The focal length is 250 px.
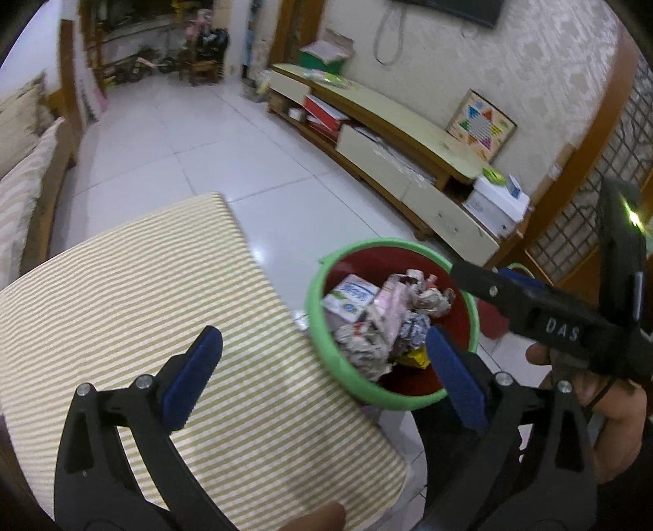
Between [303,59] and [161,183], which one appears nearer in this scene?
[161,183]

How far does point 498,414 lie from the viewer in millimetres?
48

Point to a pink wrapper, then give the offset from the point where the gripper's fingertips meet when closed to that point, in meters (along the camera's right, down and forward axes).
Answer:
[394,304], offset (0.101, 0.036, 0.225)

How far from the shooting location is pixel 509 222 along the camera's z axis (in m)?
0.802

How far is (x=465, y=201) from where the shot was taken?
939 mm

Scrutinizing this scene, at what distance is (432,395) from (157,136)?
6.197 ft

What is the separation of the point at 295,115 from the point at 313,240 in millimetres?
1000

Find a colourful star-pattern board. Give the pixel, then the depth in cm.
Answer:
[482, 125], 94.6 cm

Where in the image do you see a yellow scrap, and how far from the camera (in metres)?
(416, 360), 0.349 metres

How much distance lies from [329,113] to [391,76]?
513mm

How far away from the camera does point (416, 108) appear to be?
1214mm

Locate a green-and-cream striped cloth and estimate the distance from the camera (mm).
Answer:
(172, 294), 265 mm

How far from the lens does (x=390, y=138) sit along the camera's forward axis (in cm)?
103.5

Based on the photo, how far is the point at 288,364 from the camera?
0.824ft

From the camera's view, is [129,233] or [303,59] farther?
[303,59]

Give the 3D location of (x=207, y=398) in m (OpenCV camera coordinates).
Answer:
(-0.121, 0.145, 0.206)

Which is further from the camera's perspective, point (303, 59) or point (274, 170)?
point (303, 59)

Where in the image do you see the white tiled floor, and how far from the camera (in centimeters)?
(196,151), 121.8 centimeters

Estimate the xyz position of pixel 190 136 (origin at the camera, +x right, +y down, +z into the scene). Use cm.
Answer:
(-87.5, -77.8, 132.4)

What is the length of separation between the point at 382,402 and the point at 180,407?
0.210 m

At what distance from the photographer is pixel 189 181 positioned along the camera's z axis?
1050 mm

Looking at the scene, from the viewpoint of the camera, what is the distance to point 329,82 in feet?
3.949
